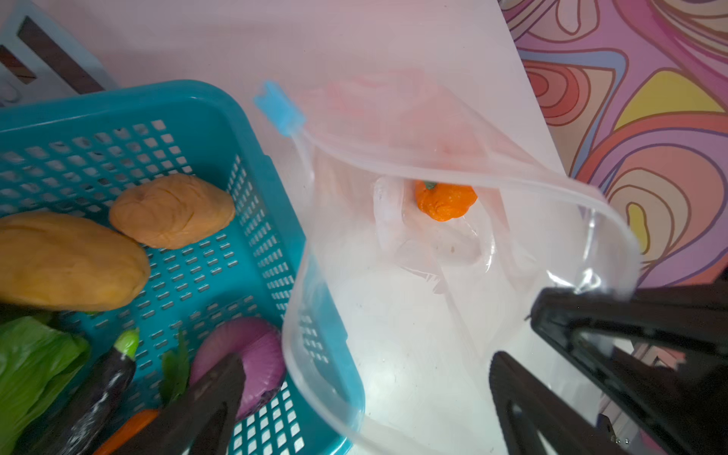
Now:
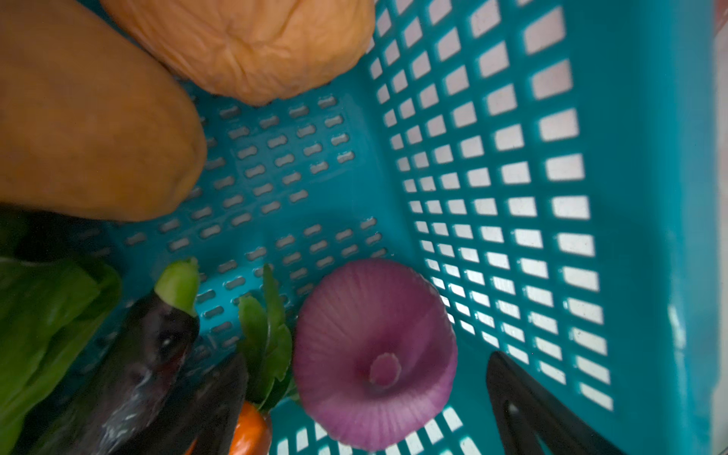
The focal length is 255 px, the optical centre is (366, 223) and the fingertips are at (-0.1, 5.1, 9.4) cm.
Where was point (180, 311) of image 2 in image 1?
[126, 357]
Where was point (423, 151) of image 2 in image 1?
[265, 257]
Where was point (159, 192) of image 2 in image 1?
[125, 294]
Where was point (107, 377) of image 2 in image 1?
[78, 399]
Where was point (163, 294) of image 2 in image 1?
[118, 347]
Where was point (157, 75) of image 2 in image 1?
[130, 246]
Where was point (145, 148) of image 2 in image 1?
[121, 276]
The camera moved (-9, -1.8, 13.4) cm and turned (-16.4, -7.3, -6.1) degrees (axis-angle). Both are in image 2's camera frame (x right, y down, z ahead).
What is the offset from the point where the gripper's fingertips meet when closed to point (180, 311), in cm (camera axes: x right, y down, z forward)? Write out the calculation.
Same point in image 1: (126, 357)
Lens distortion: small, but non-square pixels can throw off triangulation
Estimated depth ≈ 10.1 cm
Right of the camera ≈ -7.4 cm
Down from the camera ≈ 3.3 cm
From the fingertips = (right, down, depth) − fingertips = (-7.4, 3.3, 10.1) − (-0.1, 5.1, 9.4) = (-7.3, -1.8, 0.7) cm
Would the fingertips close on that exact spot? no
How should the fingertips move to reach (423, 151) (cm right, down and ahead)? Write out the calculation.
Same point in image 1: (265, 257)
Lens distortion: small
With the camera's turn undone = (265, 257) rotated by (16.4, 7.3, 6.1) degrees = (301, 175)
Shift in x = 301 − 423 = -122 px
Pixels from centre = 301 − 366 = -65 px
Depth = (focal length × move right − pixels from centre × move ahead) / shift = (255 × (-9) − (-65) × 13.4) / (-122) = (-2295 − (-871)) / (-122) = -1424 / (-122) = 11.7 cm
Right of the camera ≈ 2.6 cm
Down from the camera ≈ -3.1 cm
From the fingertips = (right, down, depth) − fingertips = (2.6, -3.1, 11.7) − (-0.1, 5.1, 9.4) = (2.7, -8.2, 2.3) cm
Would the fingertips close on that exact spot? no
